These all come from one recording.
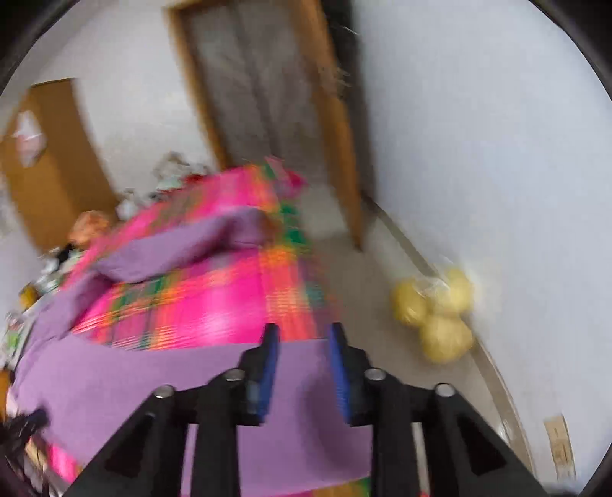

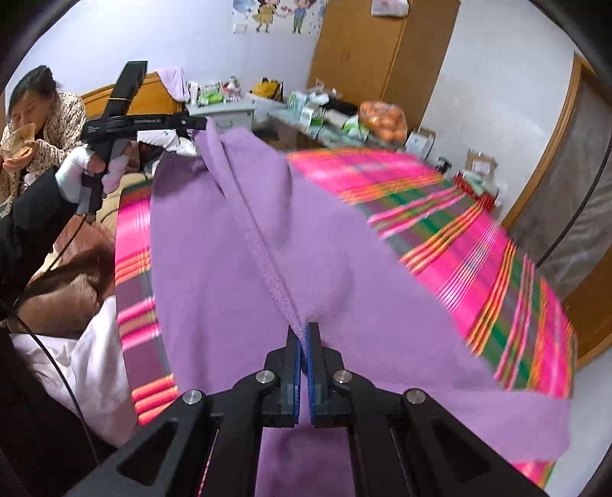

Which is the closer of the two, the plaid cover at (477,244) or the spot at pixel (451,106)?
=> plaid cover at (477,244)
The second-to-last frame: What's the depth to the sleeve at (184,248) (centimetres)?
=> 31.8
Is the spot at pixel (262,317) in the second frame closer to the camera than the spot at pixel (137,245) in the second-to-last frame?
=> Yep
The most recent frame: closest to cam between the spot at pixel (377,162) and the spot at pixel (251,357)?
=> spot at pixel (251,357)
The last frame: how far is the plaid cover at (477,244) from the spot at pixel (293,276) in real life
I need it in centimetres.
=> 38.0
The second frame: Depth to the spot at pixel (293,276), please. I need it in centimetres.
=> 20.7
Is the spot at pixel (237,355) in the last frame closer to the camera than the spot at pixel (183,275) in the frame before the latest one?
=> Yep
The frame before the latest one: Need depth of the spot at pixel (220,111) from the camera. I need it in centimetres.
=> 150.5
